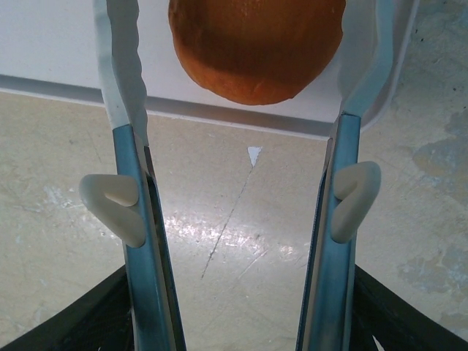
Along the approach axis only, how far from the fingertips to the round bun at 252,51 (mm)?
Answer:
~61 mm
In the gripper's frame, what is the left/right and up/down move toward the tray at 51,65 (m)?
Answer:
0.131 m to the left, 0.048 m up
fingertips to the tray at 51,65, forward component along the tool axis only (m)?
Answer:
~0.139 m
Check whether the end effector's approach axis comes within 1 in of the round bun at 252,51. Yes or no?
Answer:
No
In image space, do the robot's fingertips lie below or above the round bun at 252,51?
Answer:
Below
